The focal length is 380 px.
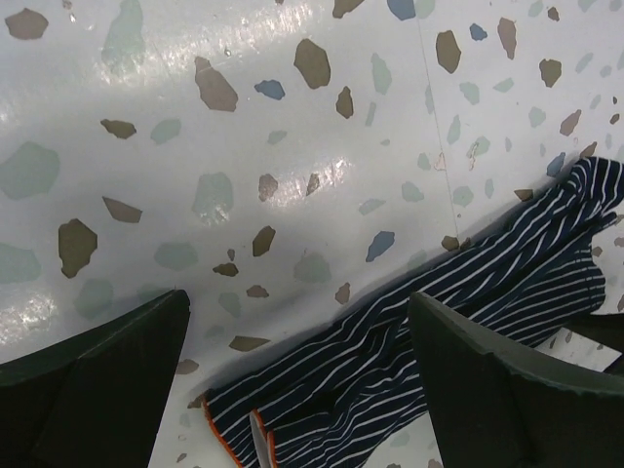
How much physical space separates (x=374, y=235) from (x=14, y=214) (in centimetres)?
14.2

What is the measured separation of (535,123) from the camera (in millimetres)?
218

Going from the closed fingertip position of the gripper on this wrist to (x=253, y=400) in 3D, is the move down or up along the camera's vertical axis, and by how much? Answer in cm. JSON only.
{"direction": "down", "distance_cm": 5.0}

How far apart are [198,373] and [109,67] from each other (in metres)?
0.122

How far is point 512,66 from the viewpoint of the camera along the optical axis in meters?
0.198

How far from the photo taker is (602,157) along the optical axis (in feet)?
0.838

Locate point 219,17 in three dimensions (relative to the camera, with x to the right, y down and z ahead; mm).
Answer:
(-34, -77, 132)

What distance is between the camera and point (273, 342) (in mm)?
176

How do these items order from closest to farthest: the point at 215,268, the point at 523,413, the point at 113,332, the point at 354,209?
the point at 523,413 → the point at 113,332 → the point at 215,268 → the point at 354,209

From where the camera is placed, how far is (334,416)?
18.5 cm

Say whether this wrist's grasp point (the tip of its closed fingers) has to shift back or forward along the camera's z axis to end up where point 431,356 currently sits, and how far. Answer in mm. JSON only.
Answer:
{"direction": "back", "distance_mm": 28}

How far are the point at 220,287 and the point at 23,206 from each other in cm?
7.2

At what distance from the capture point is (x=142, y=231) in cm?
13.9

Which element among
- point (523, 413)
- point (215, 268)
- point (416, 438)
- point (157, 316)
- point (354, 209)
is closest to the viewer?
point (523, 413)

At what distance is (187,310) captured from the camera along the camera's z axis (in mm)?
148

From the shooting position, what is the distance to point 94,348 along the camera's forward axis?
88 millimetres

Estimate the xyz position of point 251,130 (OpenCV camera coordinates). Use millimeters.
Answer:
(-26, -41, 147)

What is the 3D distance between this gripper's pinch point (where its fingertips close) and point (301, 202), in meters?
0.043

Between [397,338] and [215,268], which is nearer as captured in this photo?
[215,268]

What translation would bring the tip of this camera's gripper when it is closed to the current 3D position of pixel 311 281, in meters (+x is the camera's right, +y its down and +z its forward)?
(0.005, -0.004, 0.029)

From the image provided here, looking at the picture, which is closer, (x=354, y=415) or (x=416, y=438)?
(x=354, y=415)

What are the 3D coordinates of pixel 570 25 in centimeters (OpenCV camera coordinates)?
(14.1, -11.8, 21.0)

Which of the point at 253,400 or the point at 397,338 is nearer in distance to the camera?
the point at 253,400

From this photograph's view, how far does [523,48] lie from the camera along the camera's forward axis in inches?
7.81

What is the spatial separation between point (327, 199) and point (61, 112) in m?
0.101

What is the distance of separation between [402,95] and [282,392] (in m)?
0.148

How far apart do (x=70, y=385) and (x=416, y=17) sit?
0.181 meters
